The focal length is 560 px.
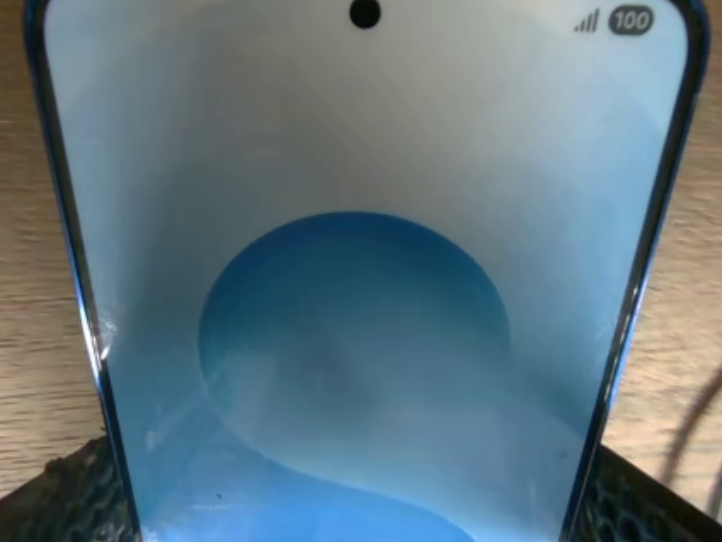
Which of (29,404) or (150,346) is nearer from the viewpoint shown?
(150,346)

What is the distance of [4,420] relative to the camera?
0.464 ft

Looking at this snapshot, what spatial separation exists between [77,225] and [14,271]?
7.5cm

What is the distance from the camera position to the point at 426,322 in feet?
0.232

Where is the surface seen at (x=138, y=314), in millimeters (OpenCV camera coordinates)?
(-29, 6, 71)

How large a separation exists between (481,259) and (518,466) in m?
0.033

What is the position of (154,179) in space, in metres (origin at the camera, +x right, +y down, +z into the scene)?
(-0.024, -0.011, 0.064)

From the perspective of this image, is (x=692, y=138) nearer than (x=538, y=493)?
No

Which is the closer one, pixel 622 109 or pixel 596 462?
pixel 622 109

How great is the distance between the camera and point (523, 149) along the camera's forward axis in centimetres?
6.2

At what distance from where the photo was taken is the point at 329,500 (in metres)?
0.082

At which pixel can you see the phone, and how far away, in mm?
(363,275), 68 mm

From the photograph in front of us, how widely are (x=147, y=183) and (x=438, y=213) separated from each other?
0.034 meters

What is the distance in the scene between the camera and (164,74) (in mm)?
60

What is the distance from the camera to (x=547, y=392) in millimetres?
75

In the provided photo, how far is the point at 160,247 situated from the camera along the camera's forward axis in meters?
0.068

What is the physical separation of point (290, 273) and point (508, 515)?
51 millimetres

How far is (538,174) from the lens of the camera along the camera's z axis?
63 mm
